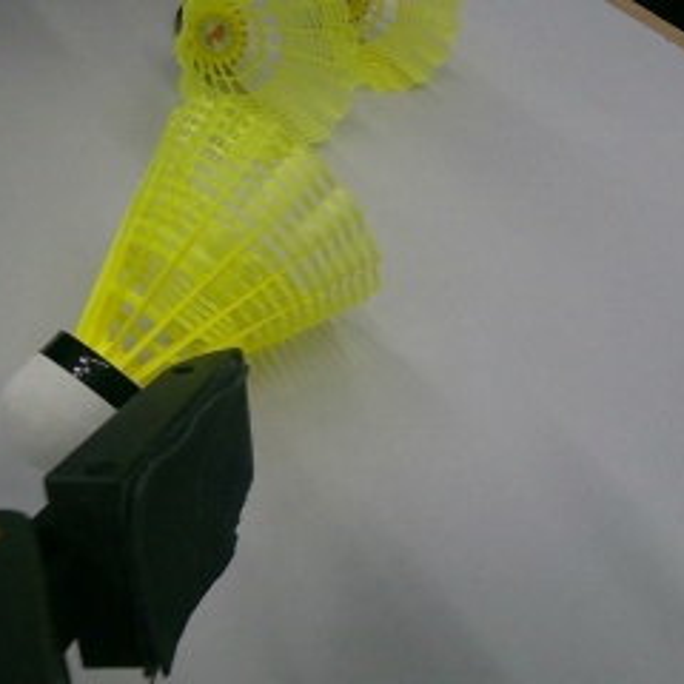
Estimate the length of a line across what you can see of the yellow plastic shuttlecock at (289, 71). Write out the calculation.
Physical size: about 6.1 cm
Endpoints: (183, 71), (351, 71)
Size in pixels = 351 - 183 = 168 px
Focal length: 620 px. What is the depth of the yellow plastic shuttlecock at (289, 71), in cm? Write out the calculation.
Distance from the camera = focal length * physical size / size in pixels = 620 * 6.1 / 168 = 22.5 cm
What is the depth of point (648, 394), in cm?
19.1
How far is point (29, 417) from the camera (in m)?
0.12
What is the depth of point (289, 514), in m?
0.14
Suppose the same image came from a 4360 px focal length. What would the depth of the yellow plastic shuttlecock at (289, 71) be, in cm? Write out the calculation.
Distance from the camera = focal length * physical size / size in pixels = 4360 * 6.1 / 168 = 158.3 cm
